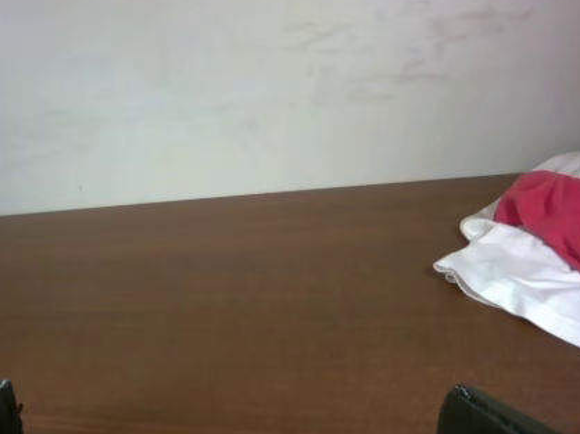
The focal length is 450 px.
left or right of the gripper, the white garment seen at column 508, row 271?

right

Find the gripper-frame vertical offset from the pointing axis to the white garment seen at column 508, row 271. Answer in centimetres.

11.1 cm down

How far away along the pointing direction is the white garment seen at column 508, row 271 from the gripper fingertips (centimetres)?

26.5 cm

